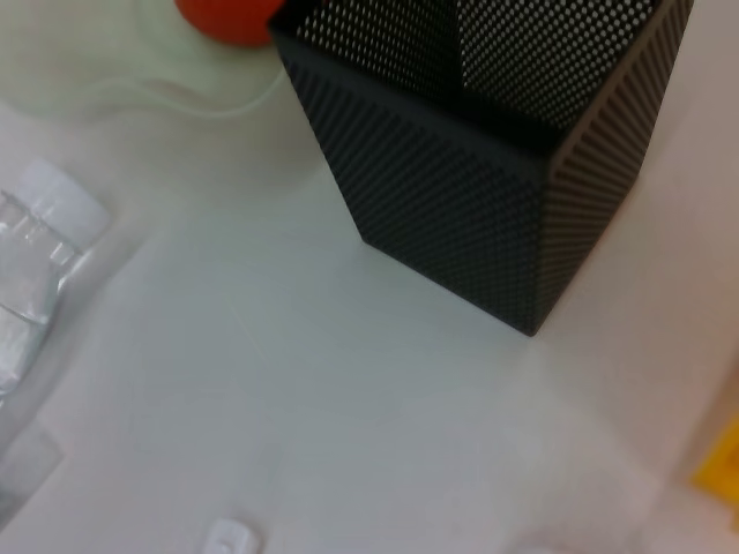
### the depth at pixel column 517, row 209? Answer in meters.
approximately 0.164m

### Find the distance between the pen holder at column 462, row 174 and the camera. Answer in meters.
approximately 0.166m

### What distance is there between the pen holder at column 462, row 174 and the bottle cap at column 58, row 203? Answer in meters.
approximately 0.197m

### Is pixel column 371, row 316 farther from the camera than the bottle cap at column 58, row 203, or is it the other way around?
the bottle cap at column 58, row 203

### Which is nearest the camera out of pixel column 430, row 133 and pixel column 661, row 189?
pixel column 430, row 133

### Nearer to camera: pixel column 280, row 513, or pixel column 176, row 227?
pixel column 280, row 513

